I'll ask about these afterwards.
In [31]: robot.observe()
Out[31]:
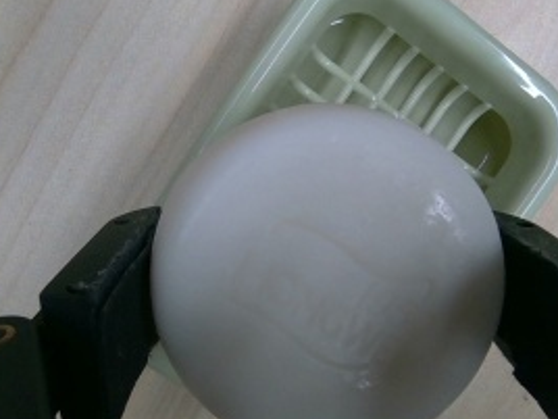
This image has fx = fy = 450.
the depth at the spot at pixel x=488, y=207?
0.079 metres.

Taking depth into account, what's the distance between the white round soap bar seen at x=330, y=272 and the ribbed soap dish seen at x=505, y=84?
0.081 metres.

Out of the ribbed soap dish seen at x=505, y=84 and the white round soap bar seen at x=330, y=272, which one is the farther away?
The ribbed soap dish.

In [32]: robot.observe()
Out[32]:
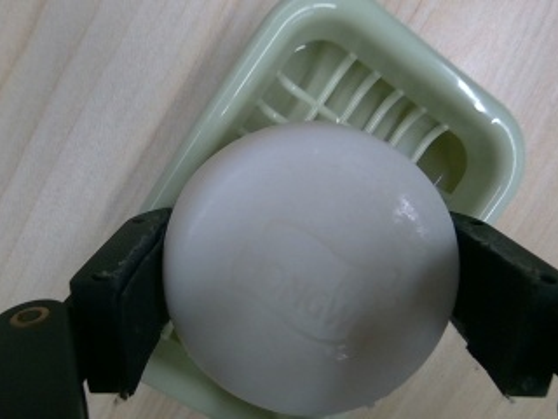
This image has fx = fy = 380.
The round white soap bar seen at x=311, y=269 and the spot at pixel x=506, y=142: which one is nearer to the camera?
The round white soap bar seen at x=311, y=269.

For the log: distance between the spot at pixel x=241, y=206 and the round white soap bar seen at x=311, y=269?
0.018 metres.

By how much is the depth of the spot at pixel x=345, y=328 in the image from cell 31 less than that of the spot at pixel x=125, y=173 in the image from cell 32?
0.053 metres.

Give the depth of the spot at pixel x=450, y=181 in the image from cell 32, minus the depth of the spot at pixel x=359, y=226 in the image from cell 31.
0.047 metres.

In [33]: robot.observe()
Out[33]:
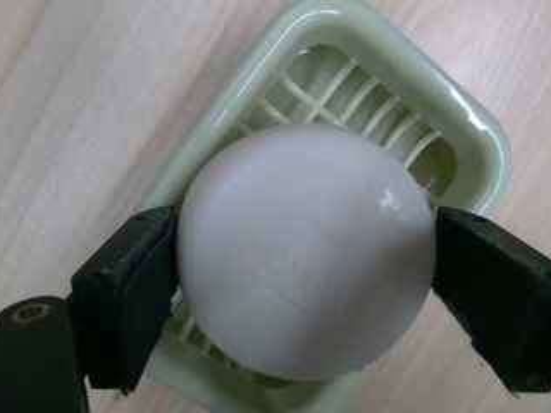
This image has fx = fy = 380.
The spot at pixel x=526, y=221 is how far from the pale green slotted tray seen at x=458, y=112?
0.071 metres.

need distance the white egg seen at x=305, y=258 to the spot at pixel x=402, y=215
0.022 metres.

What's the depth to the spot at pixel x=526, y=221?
0.150 metres.

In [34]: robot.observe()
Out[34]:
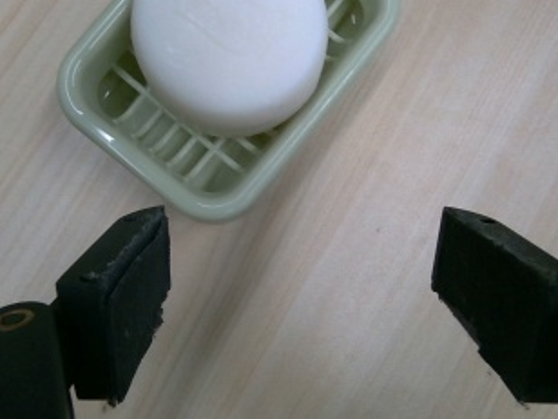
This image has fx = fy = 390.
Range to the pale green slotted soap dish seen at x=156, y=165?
0.140 metres.

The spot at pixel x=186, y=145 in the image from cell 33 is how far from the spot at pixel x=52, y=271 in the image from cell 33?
0.075 metres.

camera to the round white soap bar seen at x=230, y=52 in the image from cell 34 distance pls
0.122 metres.

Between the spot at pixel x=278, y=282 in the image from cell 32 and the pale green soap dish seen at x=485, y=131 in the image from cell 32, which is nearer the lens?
The spot at pixel x=278, y=282 in the image from cell 32.

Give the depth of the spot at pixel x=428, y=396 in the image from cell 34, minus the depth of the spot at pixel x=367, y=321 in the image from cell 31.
0.107 metres.

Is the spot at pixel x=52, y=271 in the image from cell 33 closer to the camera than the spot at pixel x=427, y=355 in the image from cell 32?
No.

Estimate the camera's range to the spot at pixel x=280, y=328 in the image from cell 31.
0.076 metres.

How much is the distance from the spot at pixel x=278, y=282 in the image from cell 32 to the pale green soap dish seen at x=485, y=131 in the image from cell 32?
0.075 metres.

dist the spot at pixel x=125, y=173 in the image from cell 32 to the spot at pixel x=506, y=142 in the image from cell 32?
0.119 metres.

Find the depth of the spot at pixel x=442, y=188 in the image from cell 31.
0.075 metres.

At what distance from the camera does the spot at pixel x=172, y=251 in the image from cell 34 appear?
0.170 metres.

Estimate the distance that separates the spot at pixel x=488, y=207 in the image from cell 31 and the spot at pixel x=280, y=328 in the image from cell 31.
0.042 metres.

